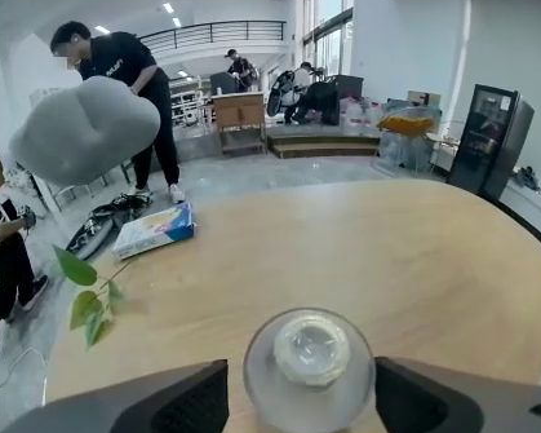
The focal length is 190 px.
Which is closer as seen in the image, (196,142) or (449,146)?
(449,146)

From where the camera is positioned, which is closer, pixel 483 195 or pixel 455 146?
pixel 483 195

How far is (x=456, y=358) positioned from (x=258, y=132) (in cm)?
315.7

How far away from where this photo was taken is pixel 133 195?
1.624 metres

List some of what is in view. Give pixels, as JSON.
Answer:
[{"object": "round cap", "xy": [306, 357]}]

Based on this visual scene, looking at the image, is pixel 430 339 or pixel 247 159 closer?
pixel 430 339

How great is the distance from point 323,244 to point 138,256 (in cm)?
29.5

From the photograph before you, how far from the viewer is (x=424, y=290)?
0.180 m

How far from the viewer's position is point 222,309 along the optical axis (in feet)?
0.652

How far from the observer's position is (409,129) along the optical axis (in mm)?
1721

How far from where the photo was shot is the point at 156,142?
5.057 ft

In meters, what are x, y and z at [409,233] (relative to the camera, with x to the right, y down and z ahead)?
(0.233, 0.019, 0.280)

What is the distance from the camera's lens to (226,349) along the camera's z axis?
158mm

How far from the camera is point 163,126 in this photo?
148.5 cm

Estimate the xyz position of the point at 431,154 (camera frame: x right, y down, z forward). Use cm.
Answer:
(218.6, -99.7, 222.2)

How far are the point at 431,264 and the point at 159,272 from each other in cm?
39.2

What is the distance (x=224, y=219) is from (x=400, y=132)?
7.249ft

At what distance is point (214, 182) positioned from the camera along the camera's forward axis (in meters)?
2.042
